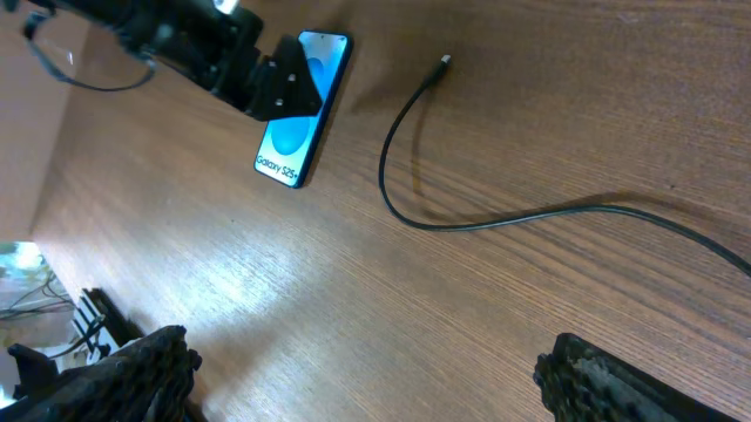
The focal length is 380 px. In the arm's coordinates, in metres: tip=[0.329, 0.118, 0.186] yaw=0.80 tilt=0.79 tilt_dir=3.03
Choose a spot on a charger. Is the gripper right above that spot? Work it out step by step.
Charger: at (381, 176)
Spot straight below the gripper: (525, 302)
Offset right in the picture ≈ -0.104 m
Offset up in the picture ≈ 0.100 m
Picture right, in the arm's axes = (cos(yaw), sin(yaw)) = (cos(0.80), sin(0.80)) = (0.697, 0.717)
Picture up, in the arm's axes = (-sin(yaw), cos(yaw)) = (-0.717, 0.697)
Move = offset right · picture right + offset up · picture up = -0.104 · (0.697, 0.717) + 0.100 · (-0.717, 0.697) = (-0.144, -0.005) m
Goal = tip + move = (0.329, 0.118) + (-0.144, -0.005) = (0.185, 0.113) m
Distance to move = √((-0.144)² + (-0.005)²) = 0.144 m
Lined up (within 0.02 m)? 0.144 ≥ 0.02, so no
